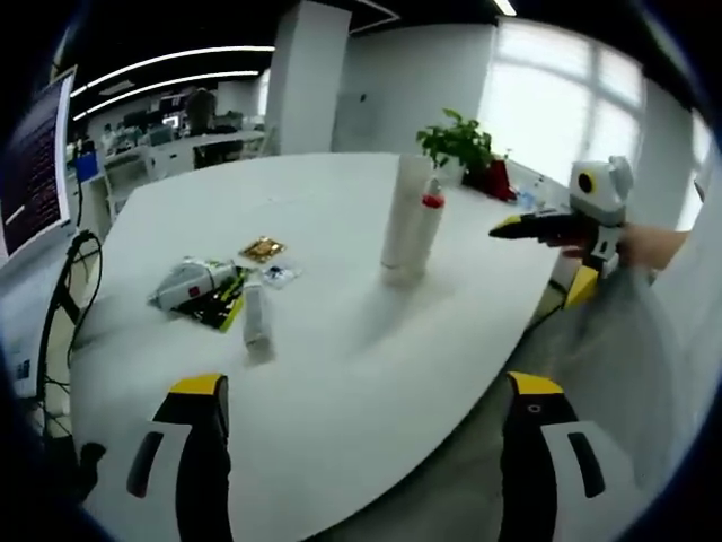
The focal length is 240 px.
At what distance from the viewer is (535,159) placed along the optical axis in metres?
1.741

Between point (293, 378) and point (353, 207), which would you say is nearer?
point (293, 378)

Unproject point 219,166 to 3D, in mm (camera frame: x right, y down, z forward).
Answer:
(-645, -454, 840)

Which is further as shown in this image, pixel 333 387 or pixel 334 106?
pixel 334 106

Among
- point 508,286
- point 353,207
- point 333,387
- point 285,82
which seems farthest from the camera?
point 285,82

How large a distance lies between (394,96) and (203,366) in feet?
11.311

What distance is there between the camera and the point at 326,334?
0.271 m

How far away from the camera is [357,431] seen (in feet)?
0.600

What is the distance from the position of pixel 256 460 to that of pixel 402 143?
3286 millimetres

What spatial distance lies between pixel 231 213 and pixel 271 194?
0.486ft

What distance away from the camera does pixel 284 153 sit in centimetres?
260.8

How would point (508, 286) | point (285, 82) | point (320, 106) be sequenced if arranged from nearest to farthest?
1. point (508, 286)
2. point (285, 82)
3. point (320, 106)

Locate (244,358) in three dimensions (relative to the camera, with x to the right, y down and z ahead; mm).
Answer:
(-132, 96, 224)

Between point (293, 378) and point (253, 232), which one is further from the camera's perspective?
point (253, 232)

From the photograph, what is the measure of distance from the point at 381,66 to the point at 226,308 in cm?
371.7

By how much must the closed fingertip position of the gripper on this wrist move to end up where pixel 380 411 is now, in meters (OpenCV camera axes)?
(0.017, 0.086, 0.079)

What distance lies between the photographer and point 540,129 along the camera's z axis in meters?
1.562

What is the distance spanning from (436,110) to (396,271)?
9.293 ft

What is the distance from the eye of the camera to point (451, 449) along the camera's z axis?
0.592ft

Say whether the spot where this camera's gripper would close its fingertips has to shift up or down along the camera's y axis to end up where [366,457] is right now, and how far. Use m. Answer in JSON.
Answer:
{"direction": "down", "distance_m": 0.114}

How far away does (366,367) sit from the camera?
0.242m

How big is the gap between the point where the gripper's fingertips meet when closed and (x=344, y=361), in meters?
0.132

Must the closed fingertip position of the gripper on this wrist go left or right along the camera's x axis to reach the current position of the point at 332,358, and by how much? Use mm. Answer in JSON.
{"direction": "left", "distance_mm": 34}

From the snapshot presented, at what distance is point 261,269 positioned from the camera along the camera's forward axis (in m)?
0.345

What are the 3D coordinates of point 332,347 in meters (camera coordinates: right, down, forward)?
(-0.038, 0.087, 0.258)

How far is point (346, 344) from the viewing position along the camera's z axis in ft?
0.863

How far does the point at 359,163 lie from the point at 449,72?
2.220 metres
